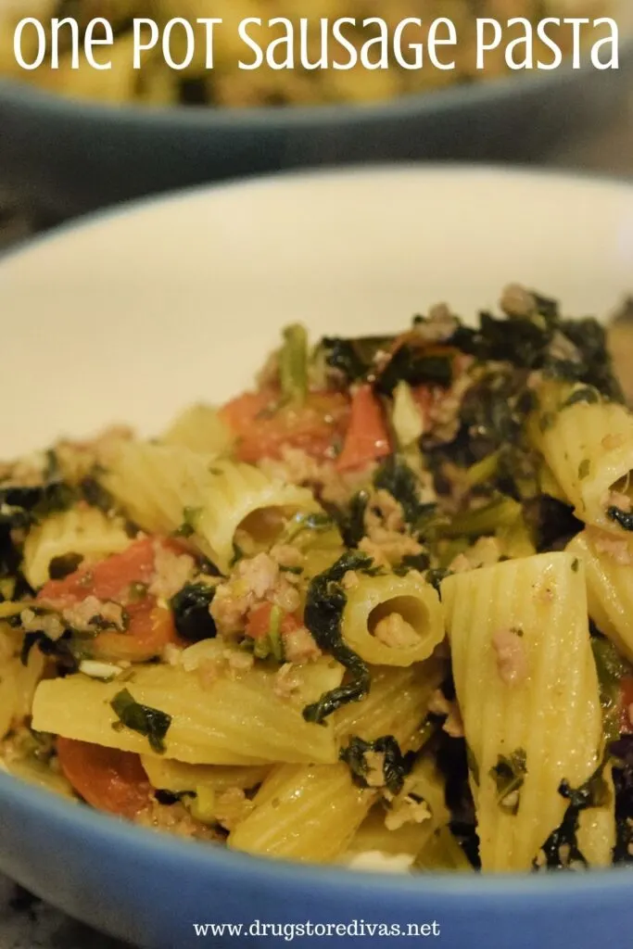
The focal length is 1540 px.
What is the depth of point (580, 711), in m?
0.211
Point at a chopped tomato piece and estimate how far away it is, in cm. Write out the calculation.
Location: (125, 593)
Opposite edges: (89, 567), (162, 649)
Size in the image = √((162 − 89)² + (649 − 567)²) = 110 px
Actual size ≈ 1.7 cm
Distance from the camera = focal length × actual size ÷ size in the image = 1540 × 1.7 ÷ 110 = 23.8 cm
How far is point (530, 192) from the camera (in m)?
0.308
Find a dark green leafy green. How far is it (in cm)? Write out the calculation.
Location: (332, 636)
Opposite edges: (334, 563), (334, 710)
Size in the image = 710 − 563 = 147 px
Actual size ≈ 2.1 cm
Distance from the camera = focal length × actual size ÷ size in the image = 1540 × 2.1 ÷ 147 = 22.0 cm
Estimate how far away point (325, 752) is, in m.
0.214
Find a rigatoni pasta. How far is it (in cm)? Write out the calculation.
Location: (525, 699)
Opposite edges: (525, 559), (525, 869)
Size in the image = 869 − 559 = 310 px
Actual size ≈ 4.3 cm
Distance from the camera = focal length × actual size ÷ size in the image = 1540 × 4.3 ÷ 310 = 21.4 cm
